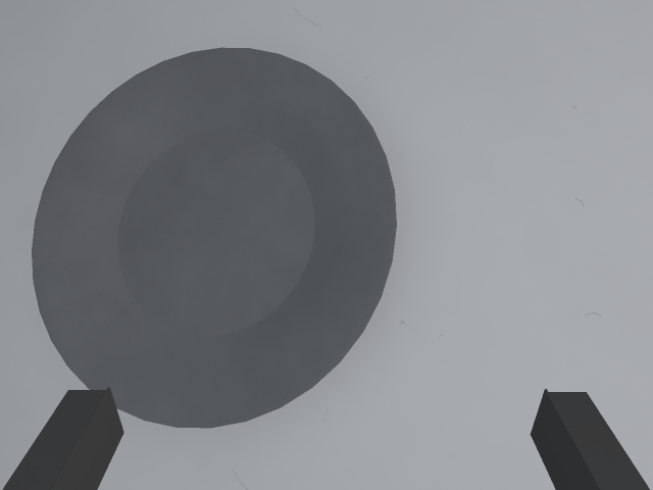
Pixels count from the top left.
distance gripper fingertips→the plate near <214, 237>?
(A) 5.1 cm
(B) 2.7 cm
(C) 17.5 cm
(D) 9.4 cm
(C)
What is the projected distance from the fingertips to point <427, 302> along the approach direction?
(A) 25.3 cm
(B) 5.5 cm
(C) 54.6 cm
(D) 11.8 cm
(D)
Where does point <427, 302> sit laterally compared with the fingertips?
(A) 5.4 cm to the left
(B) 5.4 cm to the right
(B)
